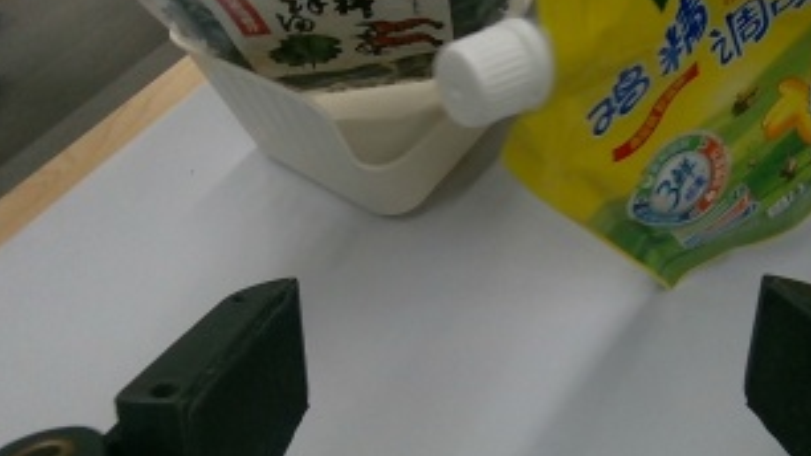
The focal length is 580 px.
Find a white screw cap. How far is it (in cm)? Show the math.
Location: (494, 64)
Edges: (441, 92), (550, 51)
Size in the image = sqrt((550 - 441)^2 + (92 - 51)^2) = 116 px
True size: about 2.7 cm
Distance = focal length * true size / size in the image = 580 * 2.7 / 116 = 13.5 cm
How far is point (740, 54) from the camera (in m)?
0.18
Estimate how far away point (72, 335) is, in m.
0.31
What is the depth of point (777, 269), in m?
0.28
